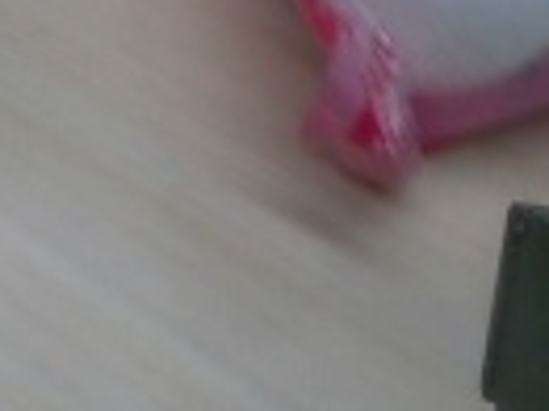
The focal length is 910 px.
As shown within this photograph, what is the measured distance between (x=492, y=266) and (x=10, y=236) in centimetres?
9.1

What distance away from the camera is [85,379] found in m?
0.157

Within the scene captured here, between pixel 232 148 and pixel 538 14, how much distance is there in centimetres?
6.1

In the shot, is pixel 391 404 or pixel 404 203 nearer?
pixel 391 404

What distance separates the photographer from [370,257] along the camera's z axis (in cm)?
18.0

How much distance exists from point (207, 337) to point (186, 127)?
4.9 cm

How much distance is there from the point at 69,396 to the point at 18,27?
0.301 ft

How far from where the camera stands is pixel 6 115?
0.616 feet

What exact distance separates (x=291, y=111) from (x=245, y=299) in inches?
1.88

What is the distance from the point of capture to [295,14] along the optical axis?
217 mm

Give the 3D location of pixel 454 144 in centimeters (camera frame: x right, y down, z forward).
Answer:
(3.6, -1.3, 19.9)

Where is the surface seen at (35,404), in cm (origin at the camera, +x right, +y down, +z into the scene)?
(-4.1, 3.4, 15.3)

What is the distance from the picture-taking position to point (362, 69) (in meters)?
0.169

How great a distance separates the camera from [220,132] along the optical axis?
0.633 ft

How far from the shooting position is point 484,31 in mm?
176

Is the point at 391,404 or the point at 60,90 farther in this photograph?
the point at 60,90

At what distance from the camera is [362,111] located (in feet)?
0.552

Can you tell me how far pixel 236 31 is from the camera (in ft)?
0.693

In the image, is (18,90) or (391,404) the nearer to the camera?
(391,404)

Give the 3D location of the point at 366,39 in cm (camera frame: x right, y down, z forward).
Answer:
(1.6, -3.0, 17.1)

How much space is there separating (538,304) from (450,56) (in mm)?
94
